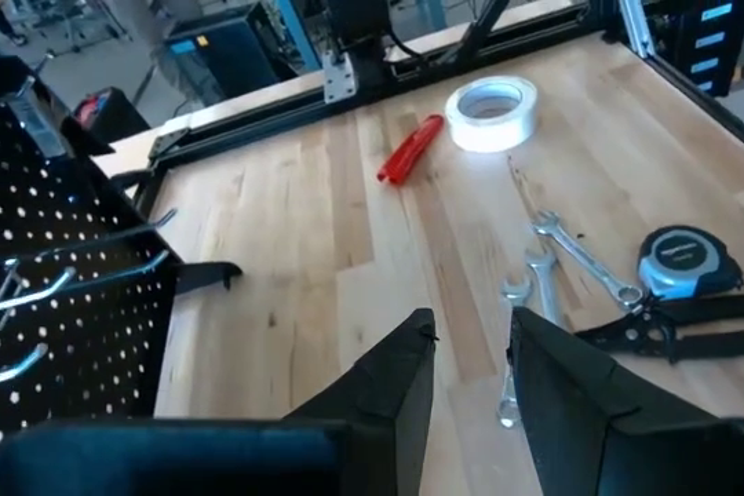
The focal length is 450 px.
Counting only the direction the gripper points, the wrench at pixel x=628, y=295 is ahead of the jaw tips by 9.6 inches.
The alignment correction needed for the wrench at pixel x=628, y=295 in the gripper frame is 5.9 inches to the right and 4.2 inches down.
